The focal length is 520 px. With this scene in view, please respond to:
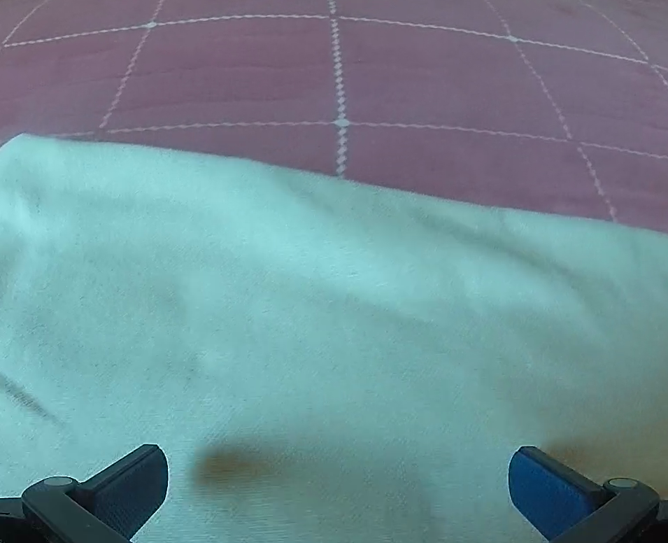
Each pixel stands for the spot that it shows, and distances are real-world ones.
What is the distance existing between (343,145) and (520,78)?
0.159 metres

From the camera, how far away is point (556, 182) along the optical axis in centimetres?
26.9

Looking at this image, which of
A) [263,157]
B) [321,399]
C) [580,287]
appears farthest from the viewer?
[263,157]

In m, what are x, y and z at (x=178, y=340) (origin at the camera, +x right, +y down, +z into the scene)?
(-0.057, 0.024, 0.183)

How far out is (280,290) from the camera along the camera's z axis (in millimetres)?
199

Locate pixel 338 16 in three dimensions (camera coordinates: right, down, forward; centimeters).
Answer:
(0.3, -20.7, 38.7)

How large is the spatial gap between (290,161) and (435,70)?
0.141 metres

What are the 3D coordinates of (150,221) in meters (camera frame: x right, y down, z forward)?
(-0.080, -0.023, 0.219)

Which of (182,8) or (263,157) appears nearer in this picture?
(263,157)

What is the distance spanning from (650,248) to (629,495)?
0.184m

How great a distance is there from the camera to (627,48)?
40.9cm

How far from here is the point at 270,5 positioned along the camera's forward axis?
0.399m

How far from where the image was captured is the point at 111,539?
7.2cm

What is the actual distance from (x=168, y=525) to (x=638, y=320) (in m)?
0.201

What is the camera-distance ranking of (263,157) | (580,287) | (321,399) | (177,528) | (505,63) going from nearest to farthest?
(177,528), (321,399), (580,287), (263,157), (505,63)

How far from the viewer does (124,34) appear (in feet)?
1.210

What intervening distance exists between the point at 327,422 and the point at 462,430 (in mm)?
45

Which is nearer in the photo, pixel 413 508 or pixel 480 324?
pixel 413 508

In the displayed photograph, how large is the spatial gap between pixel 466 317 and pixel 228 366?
0.296ft

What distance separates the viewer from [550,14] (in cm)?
43.4

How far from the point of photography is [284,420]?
0.165m

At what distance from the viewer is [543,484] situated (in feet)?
0.345

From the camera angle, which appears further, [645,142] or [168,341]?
[645,142]
